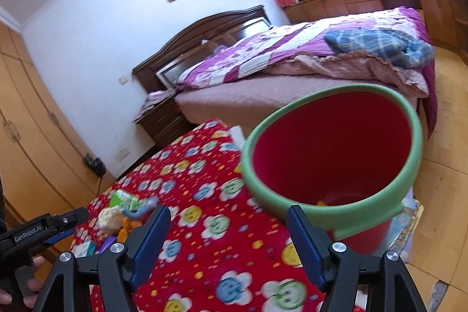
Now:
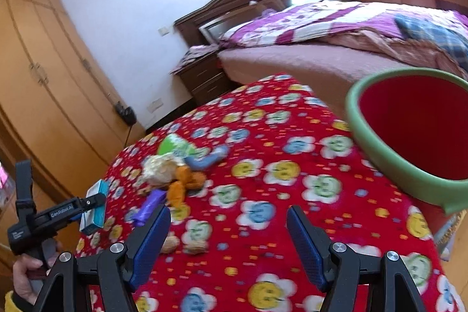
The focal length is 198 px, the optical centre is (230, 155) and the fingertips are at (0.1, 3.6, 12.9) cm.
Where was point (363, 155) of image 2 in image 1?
[249, 195]
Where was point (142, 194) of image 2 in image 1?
[102, 239]
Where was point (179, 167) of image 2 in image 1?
[124, 217]
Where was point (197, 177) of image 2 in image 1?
[134, 225]
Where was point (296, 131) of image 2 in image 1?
[206, 178]
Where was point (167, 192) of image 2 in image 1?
[117, 237]
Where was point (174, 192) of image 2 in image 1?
[121, 237]
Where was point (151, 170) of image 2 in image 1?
[104, 221]
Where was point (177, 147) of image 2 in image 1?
[123, 201]
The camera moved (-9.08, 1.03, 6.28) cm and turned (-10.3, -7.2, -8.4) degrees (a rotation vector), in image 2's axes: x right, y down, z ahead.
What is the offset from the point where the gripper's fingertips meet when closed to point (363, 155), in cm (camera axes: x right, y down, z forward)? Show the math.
Match in image 1: (249, 195)
Lens distortion: too large to triangulate
Estimated depth: about 17.3 cm
Right of the camera: about 14.0 cm
Down from the camera: about 0.0 cm
From the fingertips = (right, down, depth) - fingertips = (14.0, 0.0, 17.3) - (0.1, 3.6, 12.9) = (13.9, -3.6, 4.4) cm
Between the fingers? no
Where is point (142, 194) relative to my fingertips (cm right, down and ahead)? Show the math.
Match in image 1: (102, 239)
Lens distortion: too large to triangulate
Estimated depth: about 32.3 cm
Right of the camera: about -15.6 cm
Down from the camera: about 6.8 cm
From the fingertips = (right, down, depth) - fingertips = (-15.6, 6.8, 32.3) - (0.1, 3.6, 12.9) = (-15.7, 3.2, 19.4) cm
Between the fingers? no
